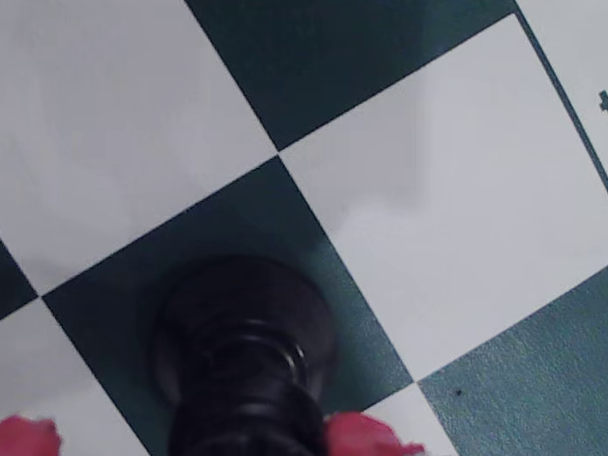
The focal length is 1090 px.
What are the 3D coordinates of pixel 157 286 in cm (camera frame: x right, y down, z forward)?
(-1.9, 0.8, 14.2)

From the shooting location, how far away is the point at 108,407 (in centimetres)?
14.6

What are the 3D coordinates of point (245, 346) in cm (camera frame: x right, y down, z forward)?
(-0.7, 1.3, 12.2)

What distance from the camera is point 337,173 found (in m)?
0.141

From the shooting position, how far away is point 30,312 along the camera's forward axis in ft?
0.467

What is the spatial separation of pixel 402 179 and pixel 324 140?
0.012 meters

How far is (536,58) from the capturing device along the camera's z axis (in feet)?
0.456

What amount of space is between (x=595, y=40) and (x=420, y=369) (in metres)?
0.051

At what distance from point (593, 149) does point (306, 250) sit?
42 mm

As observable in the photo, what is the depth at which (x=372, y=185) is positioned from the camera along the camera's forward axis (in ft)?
0.463

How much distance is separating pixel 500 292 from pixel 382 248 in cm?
1.8

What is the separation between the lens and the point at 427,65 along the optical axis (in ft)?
0.453

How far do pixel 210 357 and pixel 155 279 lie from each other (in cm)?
2.4

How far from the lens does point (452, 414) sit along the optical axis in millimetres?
149

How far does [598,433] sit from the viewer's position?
0.152 metres

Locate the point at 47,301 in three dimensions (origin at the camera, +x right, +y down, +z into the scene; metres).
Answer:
(-0.034, 0.010, 0.142)

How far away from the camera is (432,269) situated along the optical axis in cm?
14.4
